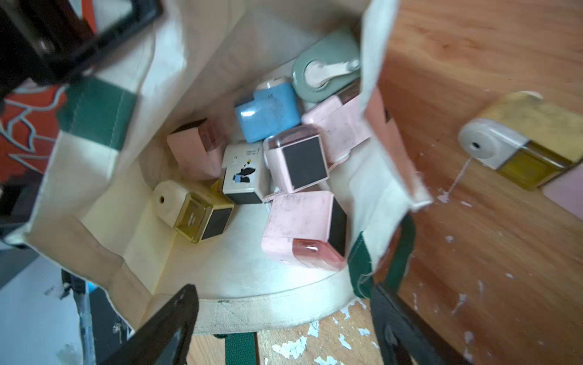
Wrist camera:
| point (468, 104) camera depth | 27.2 cm |
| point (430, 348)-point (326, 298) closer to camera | Point (430, 348) |
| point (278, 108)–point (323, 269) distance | 18.6 cm |
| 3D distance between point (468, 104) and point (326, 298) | 29.6 cm |
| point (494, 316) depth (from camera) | 18.1 cm |
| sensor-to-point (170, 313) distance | 7.5 cm |
